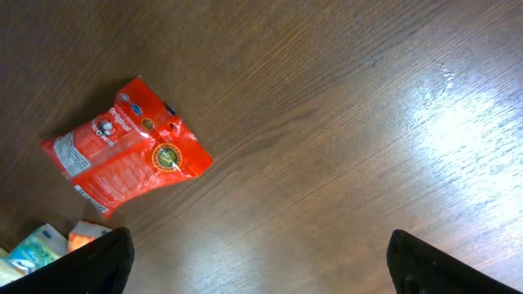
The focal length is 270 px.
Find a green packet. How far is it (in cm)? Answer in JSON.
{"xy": [42, 248], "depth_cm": 33.6}
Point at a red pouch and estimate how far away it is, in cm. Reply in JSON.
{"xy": [133, 152], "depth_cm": 25.4}
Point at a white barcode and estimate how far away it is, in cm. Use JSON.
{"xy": [100, 207], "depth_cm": 29.3}
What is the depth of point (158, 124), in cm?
25.4
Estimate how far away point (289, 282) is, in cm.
35.4
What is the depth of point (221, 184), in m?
0.302
